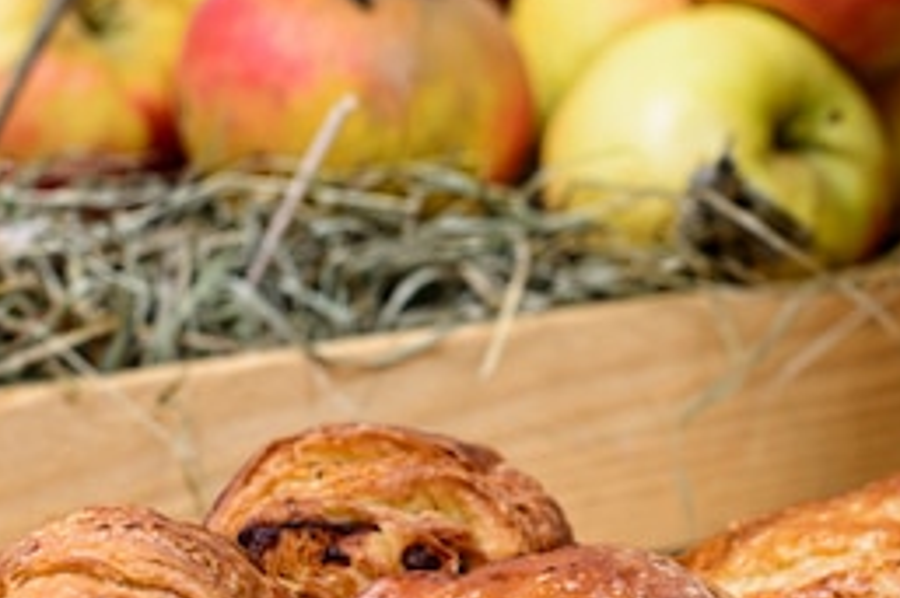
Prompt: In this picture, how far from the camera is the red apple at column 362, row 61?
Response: 99.8cm

